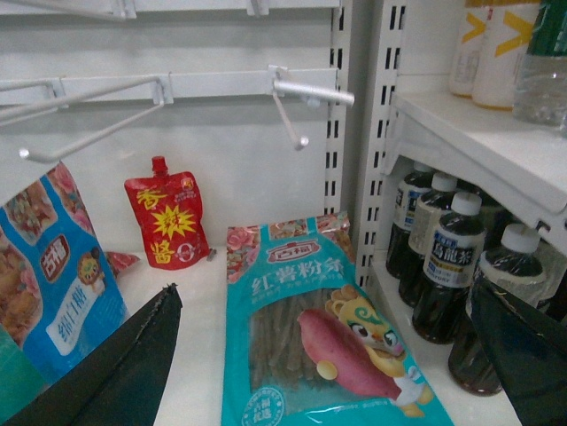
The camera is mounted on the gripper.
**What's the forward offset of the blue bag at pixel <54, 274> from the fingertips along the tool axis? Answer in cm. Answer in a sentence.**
The along-axis distance from the fingertips to the blue bag at pixel <54, 274> works out to 16.2 cm.

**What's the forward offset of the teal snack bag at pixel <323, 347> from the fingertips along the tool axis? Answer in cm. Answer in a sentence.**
The along-axis distance from the fingertips to the teal snack bag at pixel <323, 347> works out to 17.1 cm.

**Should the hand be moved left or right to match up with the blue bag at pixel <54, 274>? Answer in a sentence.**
In this image, the blue bag at pixel <54, 274> sits on the gripper's left.

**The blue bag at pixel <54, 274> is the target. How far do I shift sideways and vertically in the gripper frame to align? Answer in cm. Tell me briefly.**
Go 20.9 cm left and 11.8 cm down.

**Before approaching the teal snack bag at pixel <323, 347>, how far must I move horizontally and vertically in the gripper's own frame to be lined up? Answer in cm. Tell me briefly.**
The gripper should go 2.5 cm right and 22.1 cm down.

